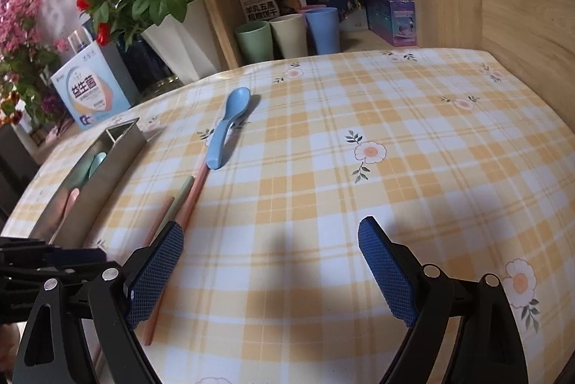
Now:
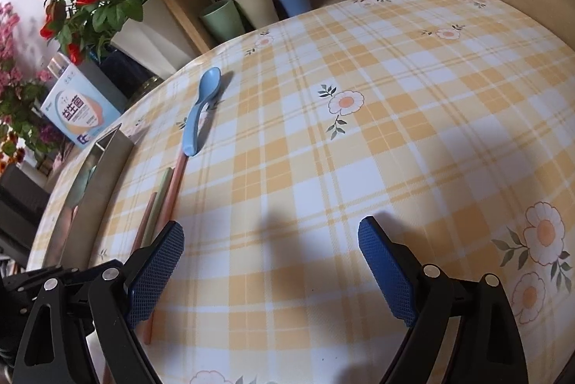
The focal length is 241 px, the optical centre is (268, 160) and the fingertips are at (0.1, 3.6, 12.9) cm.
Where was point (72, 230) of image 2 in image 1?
[69, 213]
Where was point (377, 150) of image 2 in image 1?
[394, 199]
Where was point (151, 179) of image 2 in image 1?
[166, 181]
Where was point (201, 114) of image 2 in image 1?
[228, 131]
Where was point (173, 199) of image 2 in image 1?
[191, 207]
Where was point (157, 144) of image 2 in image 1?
[173, 148]
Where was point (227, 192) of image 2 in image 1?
[251, 212]
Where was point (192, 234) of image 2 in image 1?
[209, 245]
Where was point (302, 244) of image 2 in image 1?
[324, 270]
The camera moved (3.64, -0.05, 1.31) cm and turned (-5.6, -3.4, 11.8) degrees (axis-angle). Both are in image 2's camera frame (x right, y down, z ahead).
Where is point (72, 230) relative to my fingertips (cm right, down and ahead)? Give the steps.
Same point in image 1: (69, 213)
Lens distortion: too large to triangulate
Estimated depth: about 20.4 cm
Right of the camera: about -23.2 cm
Down from the camera: about 8.2 cm
Offset = (right, down, depth) - fingertips = (-23.2, 8.2, 20.4) - (0.1, 3.6, 12.9) = (-23.3, 4.6, 7.5) cm
Would the fingertips close on that exact spot? no
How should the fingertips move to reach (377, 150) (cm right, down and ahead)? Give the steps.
Same point in image 1: (394, 199)
Lens distortion: too large to triangulate
Estimated depth: about 14.5 cm
Right of the camera: about 7.1 cm
Down from the camera: about -0.7 cm
Offset = (right, down, depth) - fingertips = (7.1, -0.7, 14.5) - (0.1, 3.6, 12.9) = (7.0, -4.3, 1.6) cm
Would the fingertips close on that exact spot? no
